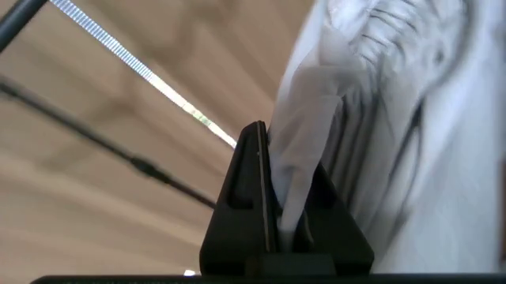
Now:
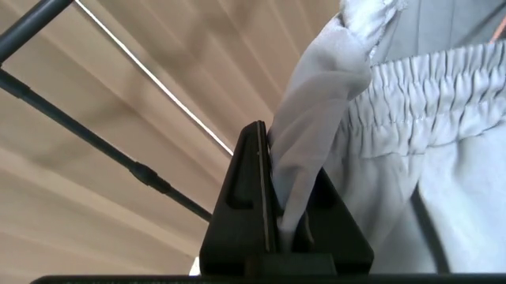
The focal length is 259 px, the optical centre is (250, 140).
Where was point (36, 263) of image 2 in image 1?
[53, 267]
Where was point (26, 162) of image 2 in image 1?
[32, 169]
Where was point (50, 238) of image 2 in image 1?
[63, 242]
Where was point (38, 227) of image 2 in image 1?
[51, 232]
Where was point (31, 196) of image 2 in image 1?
[40, 201]
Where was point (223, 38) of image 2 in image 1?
[213, 27]
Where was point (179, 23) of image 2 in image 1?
[167, 16]
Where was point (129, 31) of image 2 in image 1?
[117, 29]
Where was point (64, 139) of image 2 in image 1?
[66, 143]
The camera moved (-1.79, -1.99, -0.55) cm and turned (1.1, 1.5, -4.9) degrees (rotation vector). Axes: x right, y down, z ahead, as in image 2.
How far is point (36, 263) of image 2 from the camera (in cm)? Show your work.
Match in image 1: (53, 267)
Lens distortion: small
With the camera's turn undone = (53, 267) rotated by (-1.1, -1.5, 4.9) degrees = (29, 258)
Disparity in x = 29 - 36 = -7 px, too small to triangulate
Depth ~ 88.6 cm
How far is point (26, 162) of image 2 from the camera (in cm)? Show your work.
Match in image 1: (32, 169)
Lens distortion: small
With the camera's turn undone = (32, 169) rotated by (-1.1, -1.5, 4.9) degrees = (18, 155)
Disparity in x = 18 - 26 = -8 px, too small to triangulate
Depth ~ 68.7 cm
